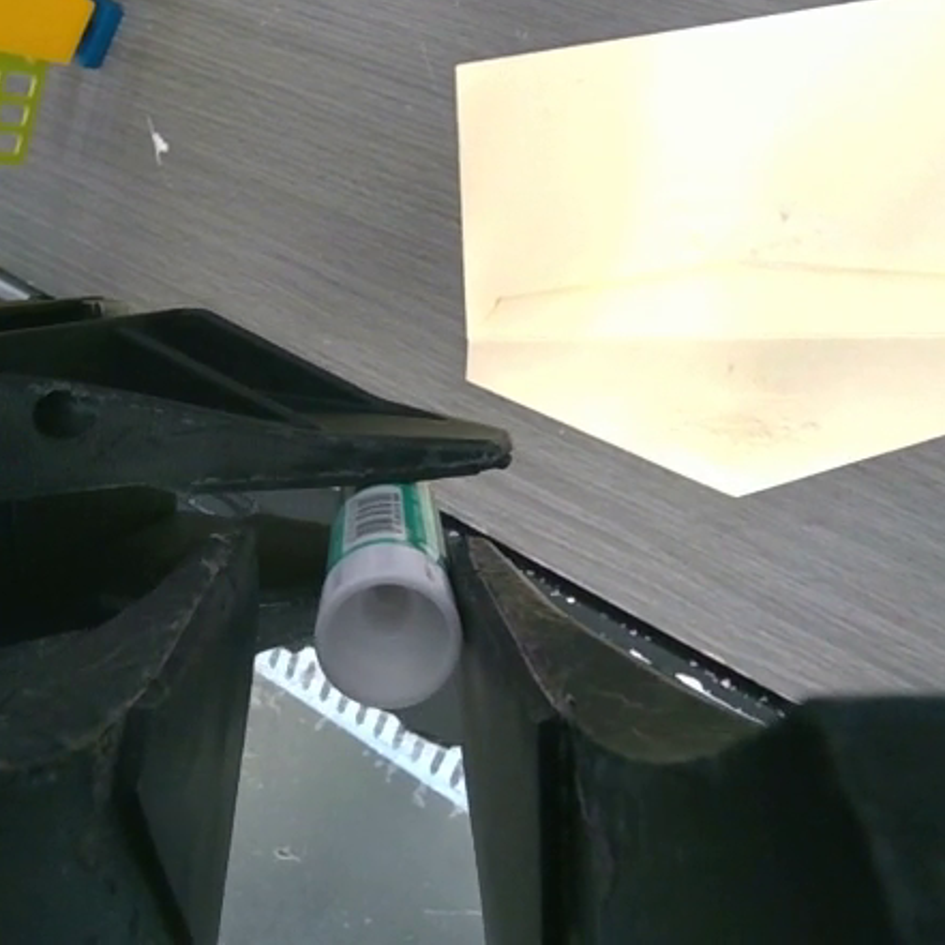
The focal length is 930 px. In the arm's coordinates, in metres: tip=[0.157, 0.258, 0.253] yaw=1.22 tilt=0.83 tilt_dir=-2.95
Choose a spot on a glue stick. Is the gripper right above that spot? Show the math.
Glue stick: at (388, 624)
Spot straight below the gripper: (665, 383)
Gap right in the image ≈ 0.017 m (measured parallel to the ground, though from here the point appears left of the landing spot)
Gap up in the image ≈ -0.001 m
Image right, in the arm's axes = (cos(yaw), sin(yaw)) = (cos(1.22), sin(1.22)) = (0.344, 0.939)
Image up, in the arm's axes = (-sin(yaw), cos(yaw)) = (-0.939, 0.344)
Move = gap right × image right + gap up × image up = 0.017 × (0.344, 0.939) + (-0.001) × (-0.939, 0.344) = (0.007, 0.016) m
Goal = tip + move = (0.157, 0.258) + (0.007, 0.016) = (0.164, 0.274) m
Distance to move = √(0.007² + 0.016²) = 0.017 m
Lined up (within 0.02 m)? 0.017 < 0.02, so yes
